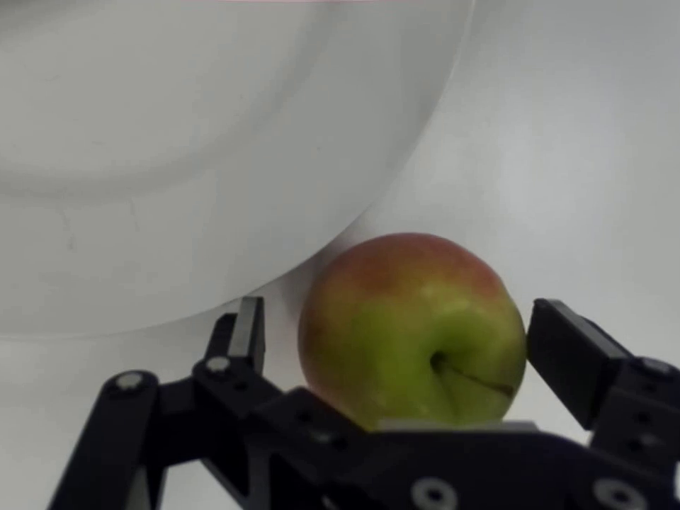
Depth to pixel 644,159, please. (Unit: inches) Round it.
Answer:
9 inches or so.
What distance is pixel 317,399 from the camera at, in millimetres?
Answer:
It's roughly 100 millimetres from the lens.
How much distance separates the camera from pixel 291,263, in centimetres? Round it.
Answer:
19 centimetres, roughly.
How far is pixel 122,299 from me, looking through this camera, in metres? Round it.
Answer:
About 0.17 metres.
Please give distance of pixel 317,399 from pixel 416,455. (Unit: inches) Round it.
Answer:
It's about 1 inch.
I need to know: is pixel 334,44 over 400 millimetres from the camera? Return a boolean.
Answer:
false
